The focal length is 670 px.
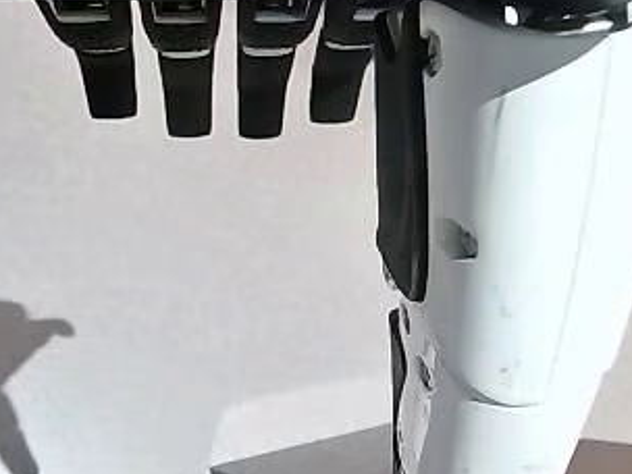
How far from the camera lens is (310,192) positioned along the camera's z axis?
852 millimetres

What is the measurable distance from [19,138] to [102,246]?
0.498 feet

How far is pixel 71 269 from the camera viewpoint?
2.244ft

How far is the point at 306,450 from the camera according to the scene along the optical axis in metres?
0.717

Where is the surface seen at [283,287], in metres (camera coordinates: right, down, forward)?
(-0.039, 0.058, 0.792)

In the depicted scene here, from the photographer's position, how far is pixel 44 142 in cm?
71.3

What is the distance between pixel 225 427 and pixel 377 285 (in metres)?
0.258

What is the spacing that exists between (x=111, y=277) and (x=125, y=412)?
0.450ft

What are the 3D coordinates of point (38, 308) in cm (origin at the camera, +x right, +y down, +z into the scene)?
(-27.7, 7.2, 65.5)

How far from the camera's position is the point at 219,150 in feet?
2.663

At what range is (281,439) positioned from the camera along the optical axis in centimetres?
73.2

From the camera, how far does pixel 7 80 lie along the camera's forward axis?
0.714 metres

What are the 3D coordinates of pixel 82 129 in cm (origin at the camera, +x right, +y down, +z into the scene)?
(-26.7, -12.2, 73.8)

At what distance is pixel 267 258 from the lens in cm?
79.4

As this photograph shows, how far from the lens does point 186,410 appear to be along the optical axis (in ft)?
2.277
